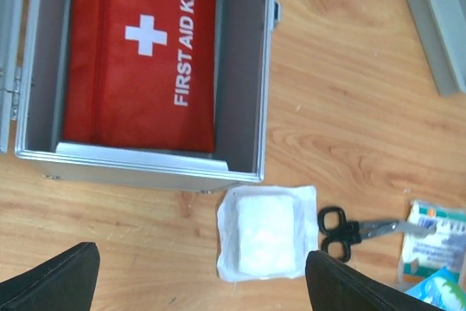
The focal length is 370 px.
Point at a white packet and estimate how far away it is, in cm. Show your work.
Pixel: (267, 214)
Edge pixels: (267, 186), (267, 279)
Apparent span = 279 − 186 = 93 px
Real span ≈ 9.3 cm
Distance = focal length × real span / apparent span = 370 × 9.3 / 93 = 37.0 cm
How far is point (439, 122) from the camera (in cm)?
45.2
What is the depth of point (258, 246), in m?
0.363
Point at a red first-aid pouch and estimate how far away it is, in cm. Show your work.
Pixel: (143, 34)
Edge pixels: (68, 70), (213, 72)
Apparent span = √((213 − 68)² + (72 − 70)²) = 145 px
Real span ≈ 13.2 cm
Distance = focal length × real span / apparent span = 370 × 13.2 / 145 = 33.7 cm
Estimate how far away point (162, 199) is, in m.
0.358
